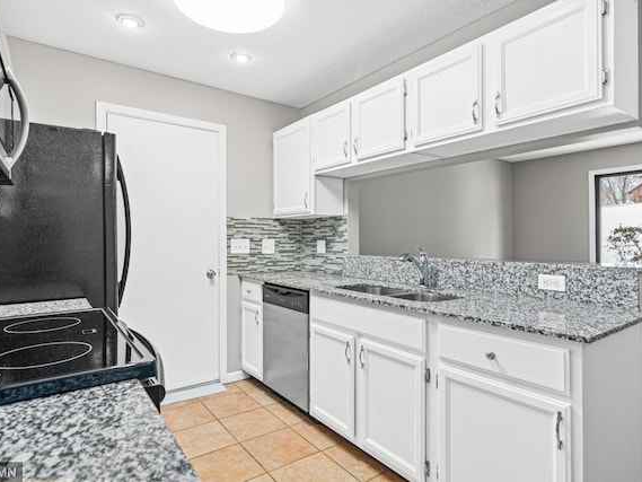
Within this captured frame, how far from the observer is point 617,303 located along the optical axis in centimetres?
166

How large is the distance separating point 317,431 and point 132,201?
6.53 ft

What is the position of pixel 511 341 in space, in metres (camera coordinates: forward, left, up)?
(1.40, -0.67, -0.36)

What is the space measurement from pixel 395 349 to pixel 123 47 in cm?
248

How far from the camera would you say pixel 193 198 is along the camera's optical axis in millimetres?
3004

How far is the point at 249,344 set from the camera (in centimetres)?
310

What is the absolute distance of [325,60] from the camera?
266 cm

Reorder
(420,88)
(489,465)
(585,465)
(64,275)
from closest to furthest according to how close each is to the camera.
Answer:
(585,465)
(489,465)
(64,275)
(420,88)

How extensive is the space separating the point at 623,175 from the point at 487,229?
1.48 metres

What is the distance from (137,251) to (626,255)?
152 inches

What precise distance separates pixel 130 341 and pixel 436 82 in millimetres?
1856

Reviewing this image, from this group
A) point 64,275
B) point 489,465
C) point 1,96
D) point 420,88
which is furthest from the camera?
point 420,88

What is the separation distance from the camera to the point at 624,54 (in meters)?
1.52

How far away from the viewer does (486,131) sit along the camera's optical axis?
1837mm

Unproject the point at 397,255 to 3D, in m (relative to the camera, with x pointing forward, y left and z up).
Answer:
(3.05, -0.59, -0.11)

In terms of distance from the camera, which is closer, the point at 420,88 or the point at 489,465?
the point at 489,465

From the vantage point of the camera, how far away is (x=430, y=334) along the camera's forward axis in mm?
1696

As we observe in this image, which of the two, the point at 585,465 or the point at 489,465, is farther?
the point at 489,465

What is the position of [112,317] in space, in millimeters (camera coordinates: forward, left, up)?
(1433, 783, -288)

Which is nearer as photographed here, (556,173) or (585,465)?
(585,465)

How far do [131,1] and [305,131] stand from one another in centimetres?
138

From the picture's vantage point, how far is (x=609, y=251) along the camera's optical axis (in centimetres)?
307

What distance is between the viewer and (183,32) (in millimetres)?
2294
